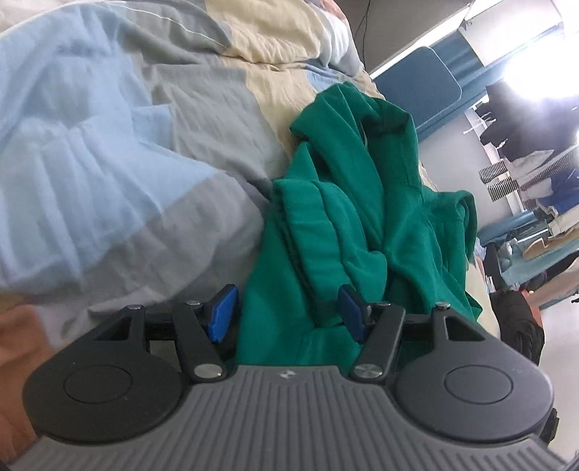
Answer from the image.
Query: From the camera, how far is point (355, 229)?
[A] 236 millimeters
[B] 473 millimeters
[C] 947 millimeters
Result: [A]
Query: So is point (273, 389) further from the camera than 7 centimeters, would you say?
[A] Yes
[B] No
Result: [B]
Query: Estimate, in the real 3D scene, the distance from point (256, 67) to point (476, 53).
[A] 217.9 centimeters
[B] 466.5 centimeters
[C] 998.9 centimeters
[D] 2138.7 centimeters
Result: [A]
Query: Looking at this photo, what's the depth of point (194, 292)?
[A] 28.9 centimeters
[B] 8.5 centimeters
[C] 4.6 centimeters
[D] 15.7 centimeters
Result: [D]
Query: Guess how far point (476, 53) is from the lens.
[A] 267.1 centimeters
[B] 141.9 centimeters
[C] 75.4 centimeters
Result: [B]
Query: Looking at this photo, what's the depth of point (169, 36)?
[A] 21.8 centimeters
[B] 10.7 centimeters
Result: [A]
